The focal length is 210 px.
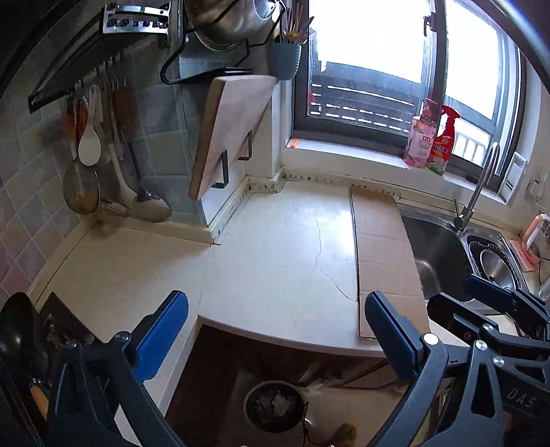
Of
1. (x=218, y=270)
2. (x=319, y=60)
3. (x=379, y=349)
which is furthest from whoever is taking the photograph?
(x=319, y=60)

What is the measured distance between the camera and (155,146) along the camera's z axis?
0.339 m

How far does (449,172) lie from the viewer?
597 mm

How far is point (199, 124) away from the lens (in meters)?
0.309

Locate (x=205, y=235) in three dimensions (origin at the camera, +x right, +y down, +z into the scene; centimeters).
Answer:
(-15.4, 0.5, 46.7)

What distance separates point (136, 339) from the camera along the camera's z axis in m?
0.067

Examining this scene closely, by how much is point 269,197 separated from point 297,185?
112 millimetres

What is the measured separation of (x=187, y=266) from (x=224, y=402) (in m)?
0.689

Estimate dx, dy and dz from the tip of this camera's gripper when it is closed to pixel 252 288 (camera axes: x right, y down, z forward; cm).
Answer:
(-3.9, 7.1, 26.4)

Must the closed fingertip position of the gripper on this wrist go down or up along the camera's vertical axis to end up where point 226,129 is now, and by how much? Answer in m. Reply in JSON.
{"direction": "up", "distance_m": 0.203}

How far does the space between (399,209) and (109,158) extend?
799mm

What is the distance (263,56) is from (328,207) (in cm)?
44.5

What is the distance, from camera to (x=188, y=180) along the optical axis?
382mm

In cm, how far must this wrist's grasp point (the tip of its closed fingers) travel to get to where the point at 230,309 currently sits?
26.4

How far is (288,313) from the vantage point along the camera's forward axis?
35.6 cm

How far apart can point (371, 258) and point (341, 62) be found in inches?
25.80

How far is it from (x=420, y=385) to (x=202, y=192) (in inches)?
15.36

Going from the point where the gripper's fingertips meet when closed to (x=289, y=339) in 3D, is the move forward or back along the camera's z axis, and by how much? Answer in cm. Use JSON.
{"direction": "forward", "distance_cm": 18.9}

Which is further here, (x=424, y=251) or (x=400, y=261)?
(x=424, y=251)

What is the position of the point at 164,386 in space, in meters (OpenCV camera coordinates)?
(-0.177, 0.248, 0.243)

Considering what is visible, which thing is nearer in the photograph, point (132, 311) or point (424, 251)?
point (132, 311)

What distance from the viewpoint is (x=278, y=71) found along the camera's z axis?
40.7 cm

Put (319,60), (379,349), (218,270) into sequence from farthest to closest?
1. (319,60)
2. (218,270)
3. (379,349)

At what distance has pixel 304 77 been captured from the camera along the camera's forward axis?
0.590 metres

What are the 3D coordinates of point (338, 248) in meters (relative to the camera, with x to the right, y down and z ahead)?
(0.147, 0.035, 0.468)

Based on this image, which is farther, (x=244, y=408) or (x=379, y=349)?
(x=244, y=408)

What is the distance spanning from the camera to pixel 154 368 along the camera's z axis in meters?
0.069
